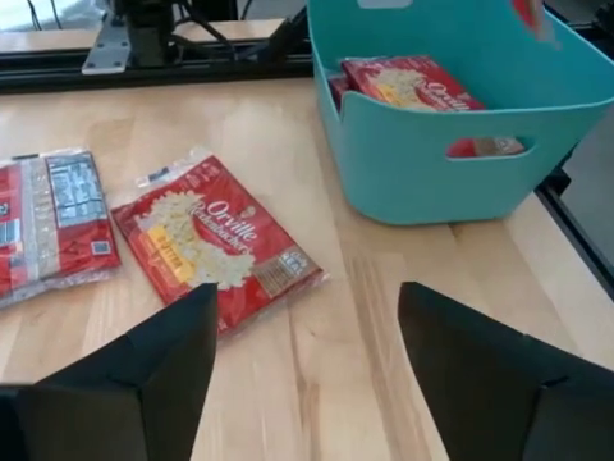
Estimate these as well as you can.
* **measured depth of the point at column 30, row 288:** 27 cm
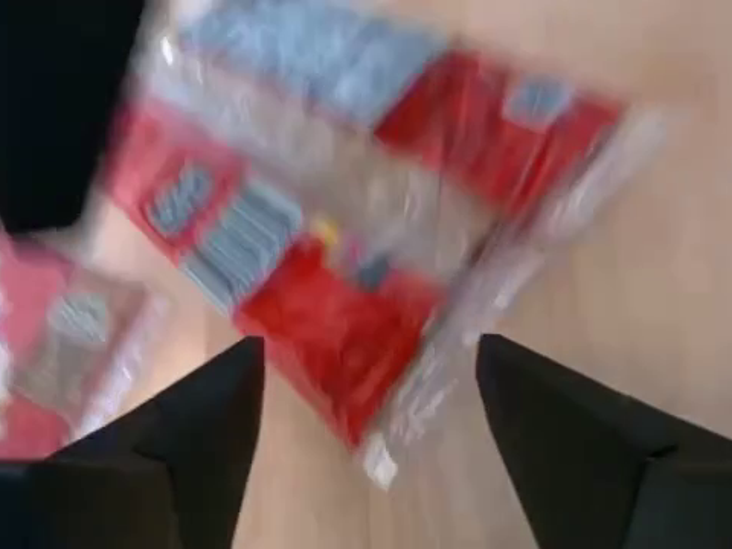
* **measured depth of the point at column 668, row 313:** 10 cm
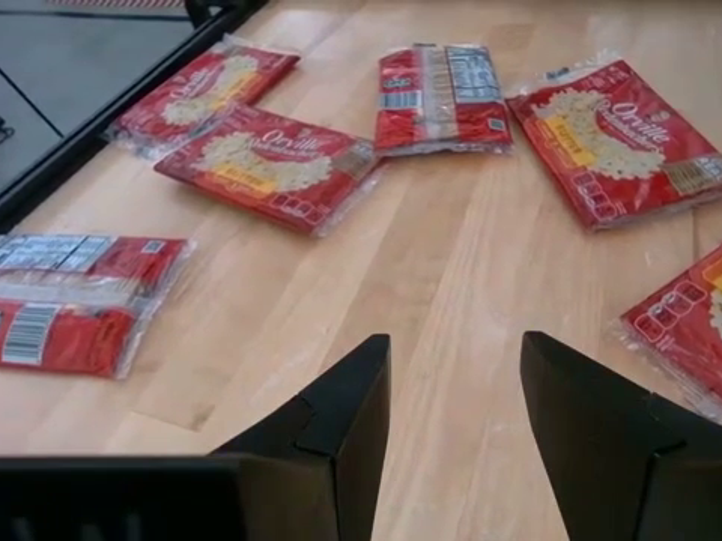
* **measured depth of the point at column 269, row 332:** 29 cm
